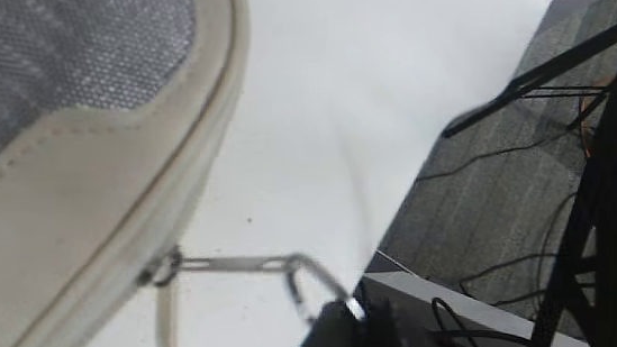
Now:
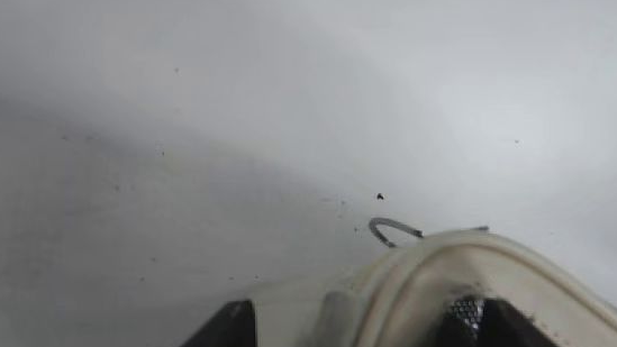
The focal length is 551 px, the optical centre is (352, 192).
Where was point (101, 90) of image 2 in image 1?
out of view
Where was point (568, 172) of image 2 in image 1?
[334, 2]
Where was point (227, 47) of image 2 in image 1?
out of view
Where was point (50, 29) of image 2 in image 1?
out of view
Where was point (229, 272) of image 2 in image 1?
out of view
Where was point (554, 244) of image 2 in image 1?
[298, 60]
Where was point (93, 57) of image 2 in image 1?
out of view
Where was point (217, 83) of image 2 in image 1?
out of view
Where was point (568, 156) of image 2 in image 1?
out of view
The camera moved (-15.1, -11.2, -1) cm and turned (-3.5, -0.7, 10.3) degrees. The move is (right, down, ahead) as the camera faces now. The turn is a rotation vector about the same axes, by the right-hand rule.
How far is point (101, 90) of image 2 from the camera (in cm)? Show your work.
Match in image 1: out of view, so can't triangulate
Estimated depth ≈ 23.6 cm
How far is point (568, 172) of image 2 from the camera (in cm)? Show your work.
Match in image 1: (334, 2)
Lens distortion: small
Corrected for the turn = (334, 2) rotated by (3.5, 0.7, -10.3) degrees = (303, -30)
Disparity in x = 303 - 568 = -265 px
Pixels from centre = 303 - 352 = -49 px
Depth = (focal length × move right - pixels from centre × move ahead) / disparity = (551 × (-15.1) - (-49) × (-1)) / (-265) = (-8320.1 - 49) / (-265) = -8369.1 / (-265) = 31.6 cm
